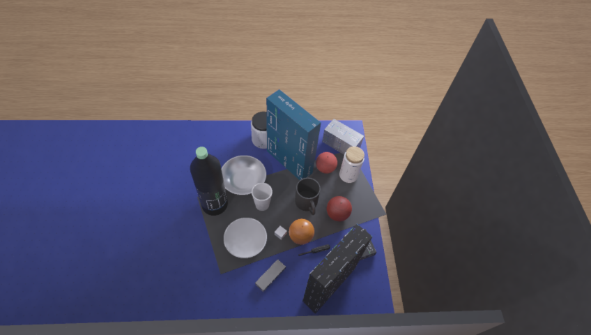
distance from camera to pixel [120, 257] - 4.0 ft
depth order the block at pixel [270, 276] vs the box at pixel [335, 268] - farther - The block
viewer distance to the screwdriver at pixel [317, 250] - 4.1 ft
the bowl at pixel [244, 237] z distance from camera - 4.2 ft
pixel [304, 224] camera depth - 4.1 ft
